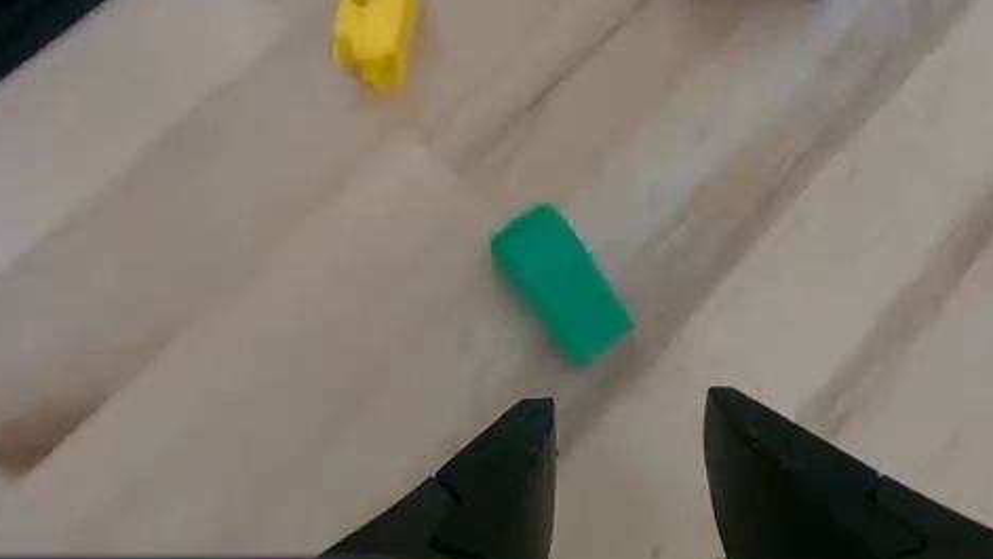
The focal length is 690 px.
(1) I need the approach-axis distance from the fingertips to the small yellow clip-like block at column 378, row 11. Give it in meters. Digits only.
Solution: 0.099
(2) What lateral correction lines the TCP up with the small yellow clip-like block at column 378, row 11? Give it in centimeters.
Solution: left: 5.9
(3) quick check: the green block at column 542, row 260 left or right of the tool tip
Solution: left
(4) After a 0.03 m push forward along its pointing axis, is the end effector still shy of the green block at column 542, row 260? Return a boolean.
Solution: True
